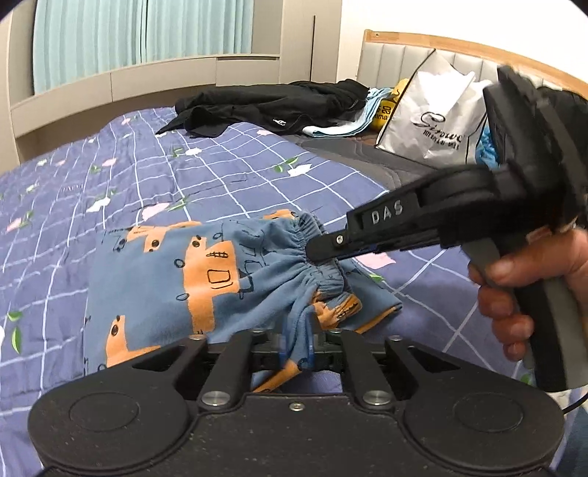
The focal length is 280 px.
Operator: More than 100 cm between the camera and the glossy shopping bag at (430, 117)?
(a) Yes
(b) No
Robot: (b) No
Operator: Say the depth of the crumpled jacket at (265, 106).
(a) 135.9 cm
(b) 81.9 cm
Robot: (b) 81.9 cm
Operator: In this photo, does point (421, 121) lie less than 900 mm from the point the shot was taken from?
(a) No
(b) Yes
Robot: (b) Yes
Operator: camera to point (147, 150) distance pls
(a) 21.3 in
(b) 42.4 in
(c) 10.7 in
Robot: (a) 21.3 in
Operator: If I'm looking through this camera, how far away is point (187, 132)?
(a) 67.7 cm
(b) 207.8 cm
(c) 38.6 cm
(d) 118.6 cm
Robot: (a) 67.7 cm
